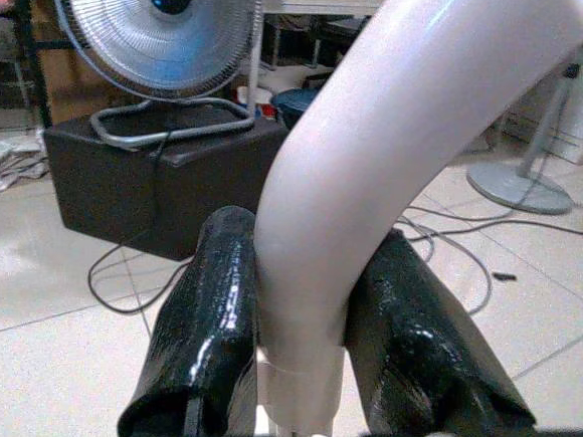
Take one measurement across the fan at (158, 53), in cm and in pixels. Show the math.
Physical size ≈ 35.5 cm
Edges: (80, 53), (248, 53)
Size in pixels = 248 − 80 = 168 px
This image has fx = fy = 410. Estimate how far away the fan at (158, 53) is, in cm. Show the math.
Distance = focal length × physical size ÷ size in pixels = 410 × 35.5 ÷ 168 = 86.6 cm
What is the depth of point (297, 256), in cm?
6.8
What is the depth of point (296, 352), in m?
0.081
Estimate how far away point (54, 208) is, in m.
1.122
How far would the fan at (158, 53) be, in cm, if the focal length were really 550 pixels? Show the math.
Distance = focal length × physical size ÷ size in pixels = 550 × 35.5 ÷ 168 = 116.2 cm
